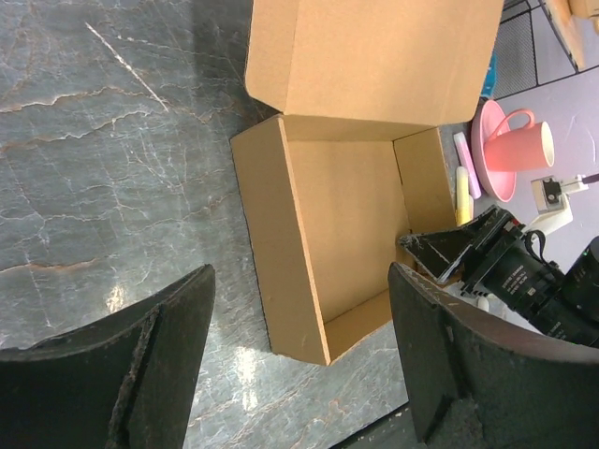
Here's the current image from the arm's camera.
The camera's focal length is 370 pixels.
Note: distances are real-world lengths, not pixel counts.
distance the point at (355,407) to the point at (13,196) ... 34.3 cm
depth reading for the point at (203,78) ... 28.3 cm
proximity winner the point at (508,54) vs the point at (307,109) ... The point at (307,109)
depth gap the point at (401,54) vs the point at (314,106) ... 5.5 cm
distance the point at (314,106) to the point at (307,109) ... 0.7 cm
the point at (401,54)–the point at (508,54) distance ... 57.1 cm
the point at (355,407) distance from lens ... 37.6 cm
camera depth of the point at (13,196) ... 19.4 cm
